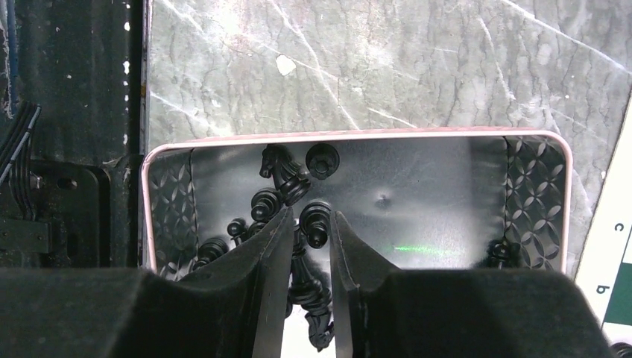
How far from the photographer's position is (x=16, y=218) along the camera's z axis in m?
0.178

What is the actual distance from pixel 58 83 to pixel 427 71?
19.8 centimetres

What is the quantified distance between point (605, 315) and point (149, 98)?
28.6 cm

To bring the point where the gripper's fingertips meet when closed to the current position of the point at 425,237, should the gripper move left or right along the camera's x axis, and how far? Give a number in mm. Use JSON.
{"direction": "right", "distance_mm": 64}

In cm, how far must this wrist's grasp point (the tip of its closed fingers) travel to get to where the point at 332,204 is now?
3.1

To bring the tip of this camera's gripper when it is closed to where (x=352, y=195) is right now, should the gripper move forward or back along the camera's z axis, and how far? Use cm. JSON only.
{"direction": "forward", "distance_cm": 2.7}

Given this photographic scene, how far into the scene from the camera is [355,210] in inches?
7.00

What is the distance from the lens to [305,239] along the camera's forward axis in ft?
0.588

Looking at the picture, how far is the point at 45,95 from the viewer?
6.85 inches

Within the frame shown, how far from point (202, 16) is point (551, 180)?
18.3 centimetres

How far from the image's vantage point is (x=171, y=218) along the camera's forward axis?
15.4 centimetres

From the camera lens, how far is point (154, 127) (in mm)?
177

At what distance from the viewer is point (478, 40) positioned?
0.165 meters

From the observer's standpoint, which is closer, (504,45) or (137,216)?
(504,45)

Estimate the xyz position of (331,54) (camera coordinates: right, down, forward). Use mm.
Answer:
(5, -64, 168)

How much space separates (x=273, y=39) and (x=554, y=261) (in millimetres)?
167

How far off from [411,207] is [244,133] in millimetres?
100

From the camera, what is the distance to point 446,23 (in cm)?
16.4

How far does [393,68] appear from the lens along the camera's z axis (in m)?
0.169

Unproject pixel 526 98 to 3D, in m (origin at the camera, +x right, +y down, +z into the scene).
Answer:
(0.108, -0.042, 0.169)

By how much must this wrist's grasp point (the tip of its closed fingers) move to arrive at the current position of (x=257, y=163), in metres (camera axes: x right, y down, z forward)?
(-0.029, -0.026, 0.026)

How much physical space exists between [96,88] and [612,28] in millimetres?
270

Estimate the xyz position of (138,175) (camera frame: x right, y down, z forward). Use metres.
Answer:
(-0.105, -0.001, 0.185)
